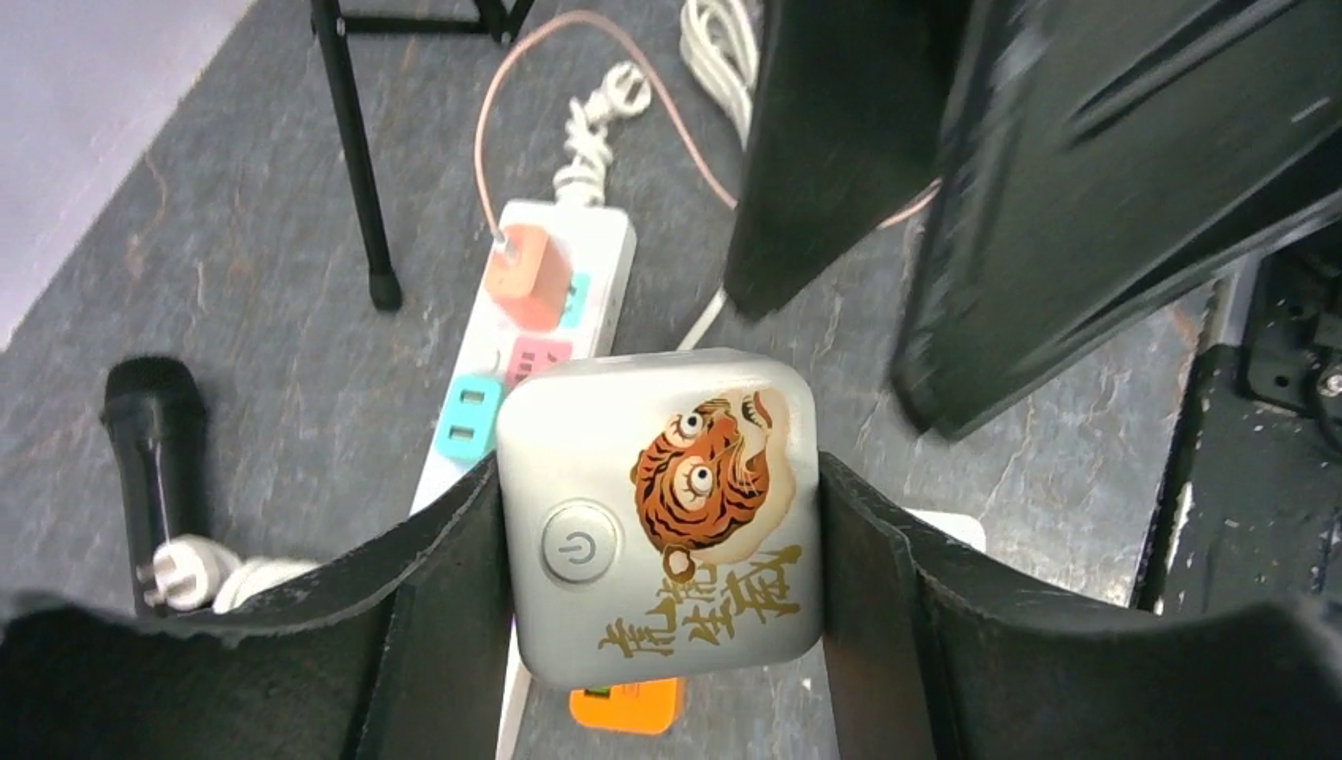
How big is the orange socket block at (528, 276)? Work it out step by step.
True size ~ 4.9 cm
Edge pixels: (514, 320), (544, 232)
Size in the image = sqrt((544 - 514)**2 + (320 - 232)**2) = 93 px
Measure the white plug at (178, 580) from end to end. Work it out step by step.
True size ~ 3.9 cm
Edge pixels: (158, 606), (210, 542)
Size in the image = sqrt((210 - 158)**2 + (606 - 542)**2) = 82 px
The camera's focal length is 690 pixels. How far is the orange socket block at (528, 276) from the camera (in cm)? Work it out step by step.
Distance = focal length * true size / size in the image = 690 * 4.9 / 93 = 36.4 cm
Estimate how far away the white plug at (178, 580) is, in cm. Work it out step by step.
Distance = focal length * true size / size in the image = 690 * 3.9 / 82 = 32.8 cm
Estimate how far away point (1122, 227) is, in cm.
7.9
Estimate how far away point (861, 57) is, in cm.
15.0
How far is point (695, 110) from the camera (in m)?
0.447
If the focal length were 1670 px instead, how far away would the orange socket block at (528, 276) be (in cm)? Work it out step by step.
Distance = focal length * true size / size in the image = 1670 * 4.9 / 93 = 88.0 cm
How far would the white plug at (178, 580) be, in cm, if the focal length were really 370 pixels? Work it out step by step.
Distance = focal length * true size / size in the image = 370 * 3.9 / 82 = 17.6 cm
